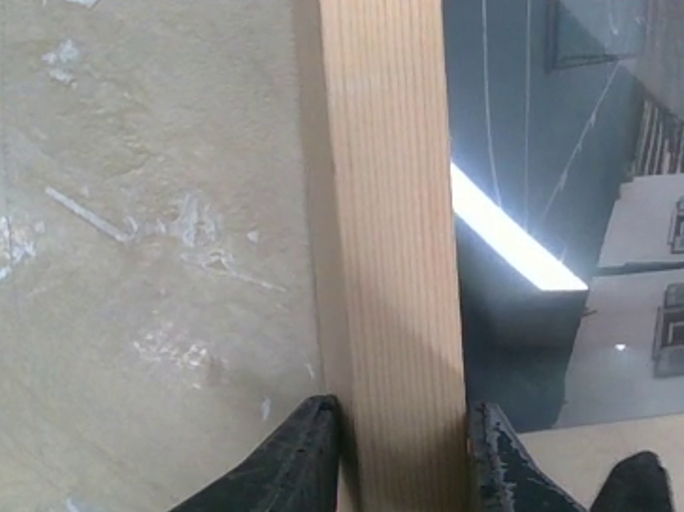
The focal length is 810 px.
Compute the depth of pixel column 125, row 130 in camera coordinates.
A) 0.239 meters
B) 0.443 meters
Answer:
A)
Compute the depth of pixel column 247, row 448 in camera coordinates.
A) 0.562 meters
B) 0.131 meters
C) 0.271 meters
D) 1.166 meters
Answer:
C)
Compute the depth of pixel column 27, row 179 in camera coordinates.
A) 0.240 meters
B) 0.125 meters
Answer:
A)
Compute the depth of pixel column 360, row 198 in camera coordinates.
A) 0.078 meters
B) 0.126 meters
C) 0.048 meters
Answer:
B)
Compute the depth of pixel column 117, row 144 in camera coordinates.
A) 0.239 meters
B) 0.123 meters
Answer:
A)
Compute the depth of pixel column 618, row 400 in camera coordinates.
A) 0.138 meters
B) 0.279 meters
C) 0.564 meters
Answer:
B)
